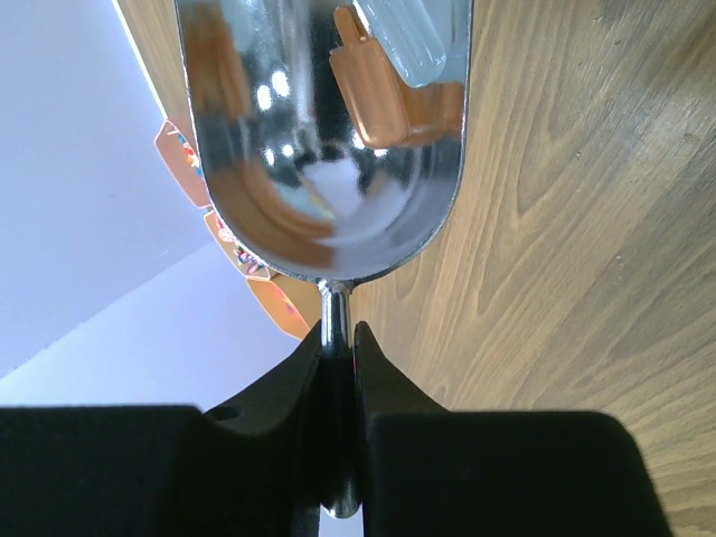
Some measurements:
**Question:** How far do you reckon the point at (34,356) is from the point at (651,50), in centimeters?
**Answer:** 94.7

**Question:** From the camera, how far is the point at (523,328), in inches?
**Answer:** 10.4

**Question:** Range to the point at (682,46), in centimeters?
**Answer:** 12.4

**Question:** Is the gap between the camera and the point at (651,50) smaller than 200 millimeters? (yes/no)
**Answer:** yes

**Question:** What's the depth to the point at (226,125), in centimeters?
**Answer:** 9.8

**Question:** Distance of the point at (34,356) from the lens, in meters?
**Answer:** 0.768

